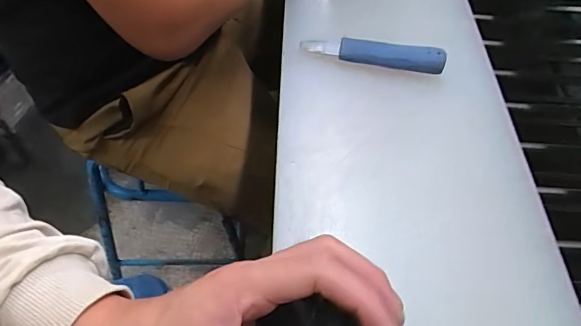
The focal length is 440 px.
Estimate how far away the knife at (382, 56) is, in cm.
49.2
